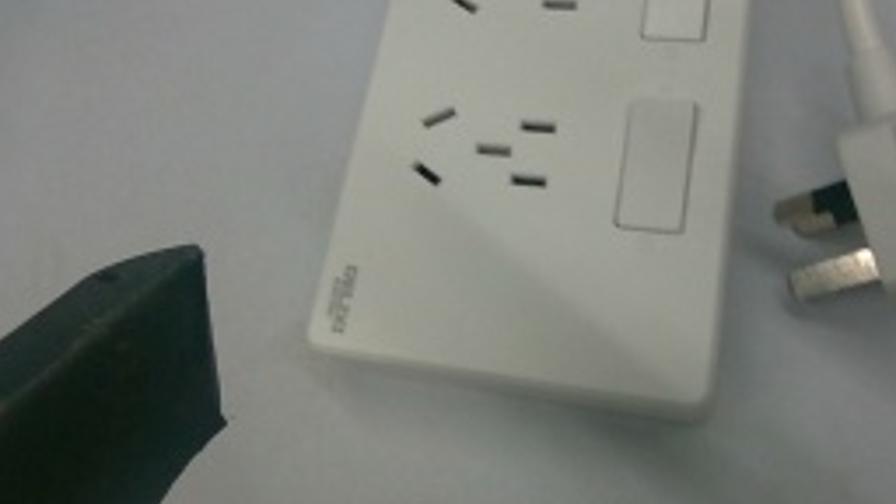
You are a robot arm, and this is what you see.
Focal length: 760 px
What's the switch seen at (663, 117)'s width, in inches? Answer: 0.5 in
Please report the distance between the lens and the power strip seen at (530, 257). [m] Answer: 0.158 m
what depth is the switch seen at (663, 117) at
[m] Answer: 0.160 m
